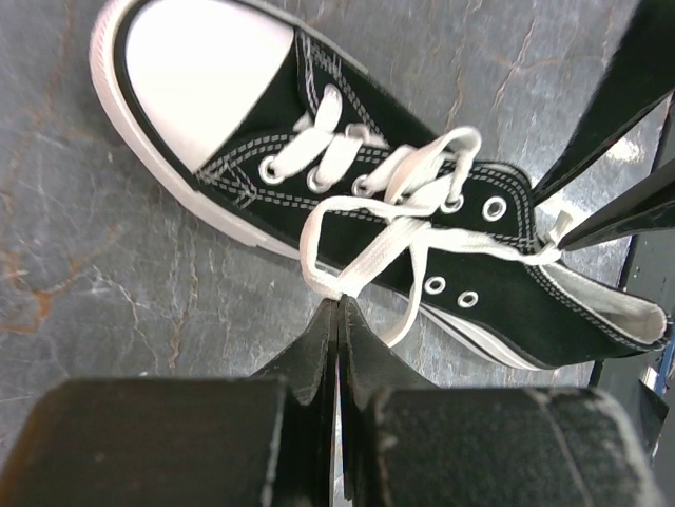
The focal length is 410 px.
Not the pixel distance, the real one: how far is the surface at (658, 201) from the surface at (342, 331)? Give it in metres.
0.112
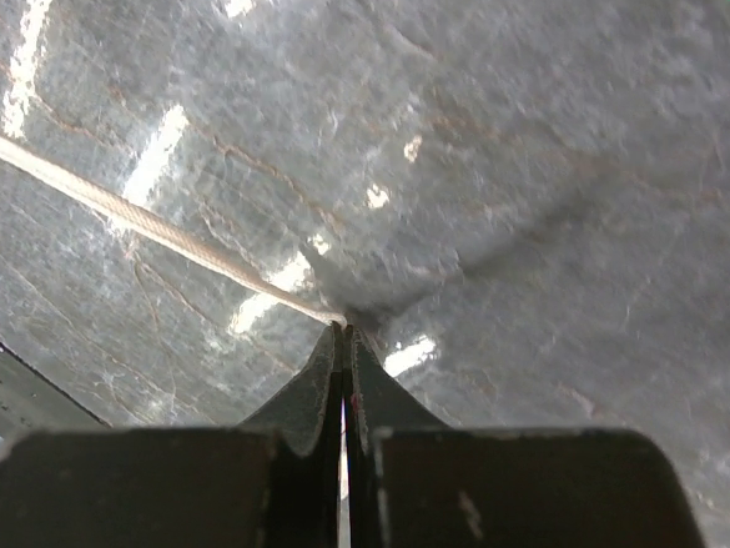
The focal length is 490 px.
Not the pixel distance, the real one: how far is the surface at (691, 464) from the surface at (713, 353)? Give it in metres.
0.044
